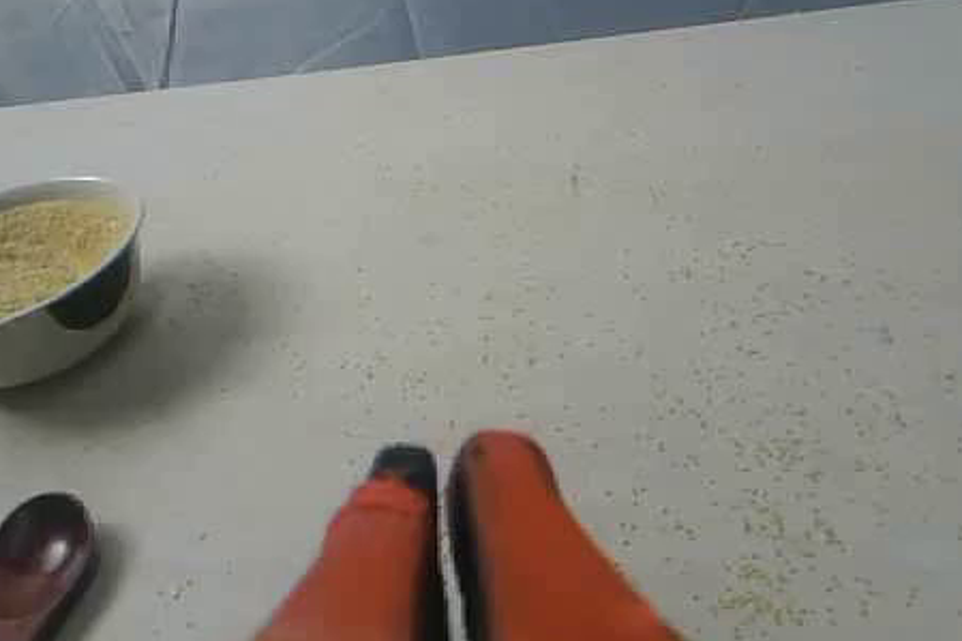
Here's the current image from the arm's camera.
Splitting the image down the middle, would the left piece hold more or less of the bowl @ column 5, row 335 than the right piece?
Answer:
More.
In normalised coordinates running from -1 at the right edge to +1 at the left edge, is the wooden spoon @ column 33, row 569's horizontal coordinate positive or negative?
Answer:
Positive.
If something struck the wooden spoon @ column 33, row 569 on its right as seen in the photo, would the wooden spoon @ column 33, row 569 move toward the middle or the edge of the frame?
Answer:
The edge.
